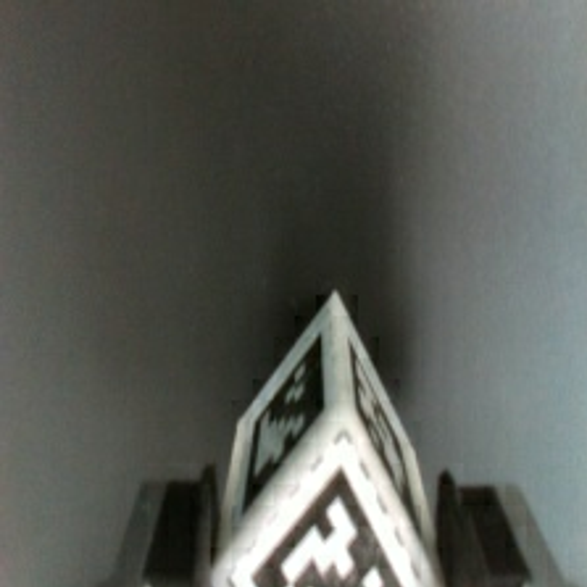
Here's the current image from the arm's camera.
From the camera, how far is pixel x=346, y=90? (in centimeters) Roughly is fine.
9
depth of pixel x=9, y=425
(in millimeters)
102
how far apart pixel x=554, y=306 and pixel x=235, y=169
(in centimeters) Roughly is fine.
7
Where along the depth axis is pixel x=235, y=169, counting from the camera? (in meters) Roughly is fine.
0.09
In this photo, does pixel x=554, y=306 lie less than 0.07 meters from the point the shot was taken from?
No.
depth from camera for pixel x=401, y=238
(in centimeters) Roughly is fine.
9
